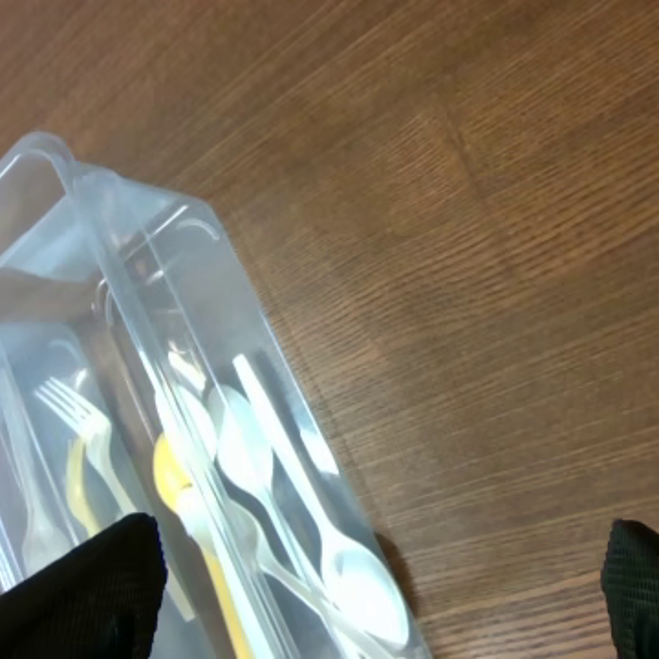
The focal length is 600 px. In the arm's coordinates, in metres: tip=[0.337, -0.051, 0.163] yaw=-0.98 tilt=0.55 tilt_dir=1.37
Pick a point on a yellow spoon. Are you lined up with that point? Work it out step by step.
Yellow spoon: at (174, 484)
Where the gripper would land: (547, 392)
Gap right in the picture ≈ -0.206 m
Gap up in the picture ≈ -0.067 m
Picture right, in the arm's axes = (cos(yaw), sin(yaw)) = (cos(-0.98), sin(-0.98)) = (0.557, -0.830)
Picture up, in the arm's axes = (-sin(yaw), cos(yaw)) = (0.830, 0.557)
Move = gap right × picture right + gap up × picture up = -0.206 × (0.557, -0.830) + (-0.067) × (0.830, 0.557) = (-0.170, 0.134) m
Target = tip + move = (0.337, -0.051) + (-0.170, 0.134) = (0.167, 0.083) m
Length of the move = √((-0.170)² + 0.134²) = 0.216 m
Lined up (within 0.02 m)? 0.216 ≥ 0.02, so no
